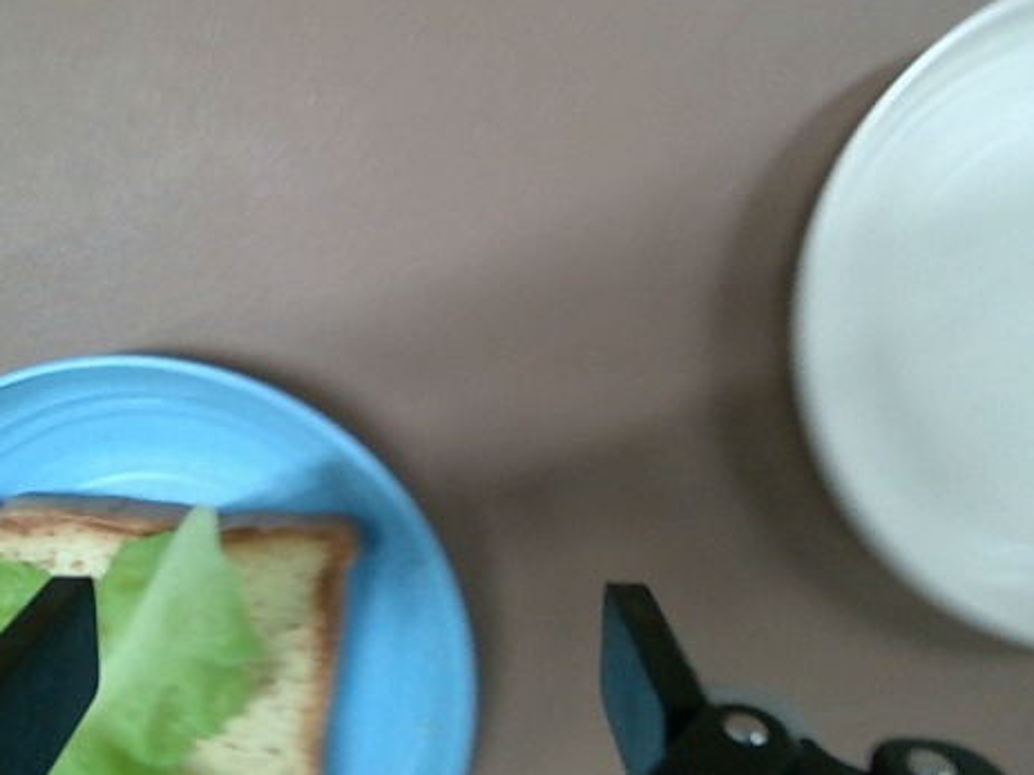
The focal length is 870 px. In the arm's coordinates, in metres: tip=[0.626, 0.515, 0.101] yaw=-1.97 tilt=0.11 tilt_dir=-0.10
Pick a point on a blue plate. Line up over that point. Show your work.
Blue plate: pixel (387, 577)
Going straight down, the gripper lands at: (386, 490)
Gap right in the picture: about 0.000 m
Gap up in the picture: about -0.026 m
Picture right, in the arm's axes = (cos(yaw), sin(yaw)) = (cos(-1.97), sin(-1.97)) = (-0.389, -0.921)
Picture up, in the arm's axes = (-sin(yaw), cos(yaw)) = (0.921, -0.389)
Move = gap right * picture right + gap up * picture up = 0.000 * (-0.389, -0.921) + (-0.026) * (0.921, -0.389) = (-0.024, 0.010) m
Goal = tip + move = (0.626, 0.515) + (-0.024, 0.010) = (0.602, 0.525) m
Length of the move = sqrt((-0.024)^2 + 0.010^2) = 0.026 m
Already lined up (within 0.02 m)? 0.026 >= 0.02, so no
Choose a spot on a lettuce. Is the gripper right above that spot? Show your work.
Lettuce: pixel (119, 651)
Going straight down, the gripper lands at: (386, 490)
Gap right in the picture: about -0.067 m
Gap up in the picture: about -0.034 m
Picture right, in the arm's axes = (cos(yaw), sin(yaw)) = (cos(-1.97), sin(-1.97)) = (-0.389, -0.921)
Picture up, in the arm's axes = (-sin(yaw), cos(yaw)) = (0.921, -0.389)
Move = gap right * picture right + gap up * picture up = -0.067 * (-0.389, -0.921) + (-0.034) * (0.921, -0.389) = (-0.005, 0.075) m
Goal = tip + move = (0.626, 0.515) + (-0.005, 0.075) = (0.621, 0.590) m
Length of the move = sqrt((-0.005)^2 + 0.075^2) = 0.075 m
Lined up (within 0.02 m)? 0.075 >= 0.02, so no
